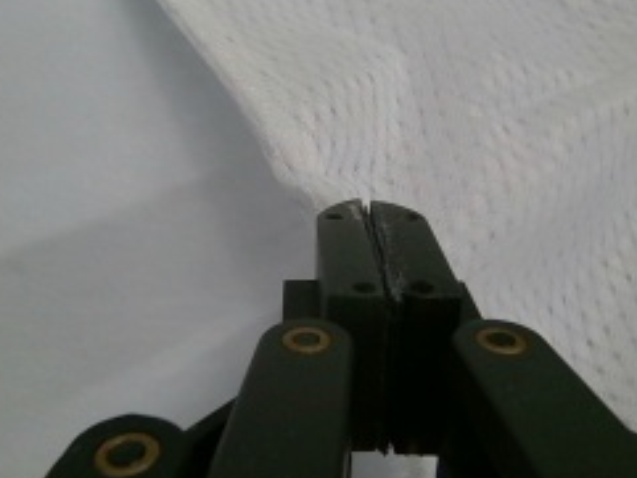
- distance the spot at (514, 466) and the spot at (62, 172)
Use cm. Use a full sentence.
- The spot at (62, 172) lies at a distance from the spot at (514, 466) of about 13.6 centimeters.
- distance the spot at (326, 281) and the spot at (35, 154)
Use cm. Use a full sentence.
- The spot at (35, 154) lies at a distance from the spot at (326, 281) of about 10.6 centimeters.
- distance the spot at (527, 371) and the spot at (51, 183)
Use cm. Use a full sentence.
- The spot at (51, 183) lies at a distance from the spot at (527, 371) of about 13.0 centimeters.
- Estimate the camera's range to the spot at (326, 281). Use cm. Use a full sentence.
- The spot at (326, 281) has a depth from the camera of 8.4 centimeters.
- Looking at this photo, what's the depth of the spot at (3, 19), in cm? Use a full sentence.
- From the viewpoint of this photo, the spot at (3, 19) is 16.0 centimeters away.
- Distance from camera: which is greater, the spot at (527, 371) or the spot at (51, 183)? Use a full sentence.
- In terms of distance to the camera, between the spot at (527, 371) and the spot at (51, 183) the larger belongs to the spot at (51, 183).
